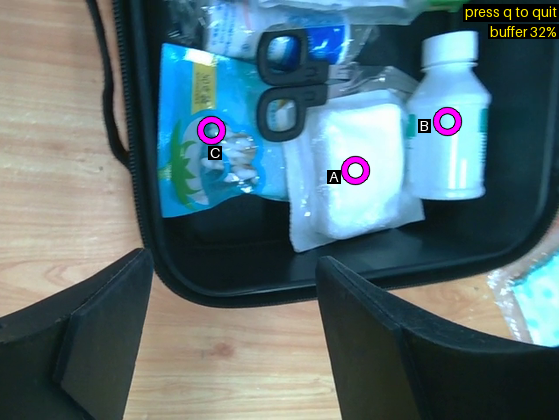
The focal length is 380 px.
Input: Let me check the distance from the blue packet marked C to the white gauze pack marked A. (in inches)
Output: 4 inches
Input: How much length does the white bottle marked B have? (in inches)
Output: 4 inches
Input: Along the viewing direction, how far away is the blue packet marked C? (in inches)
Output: 8 inches
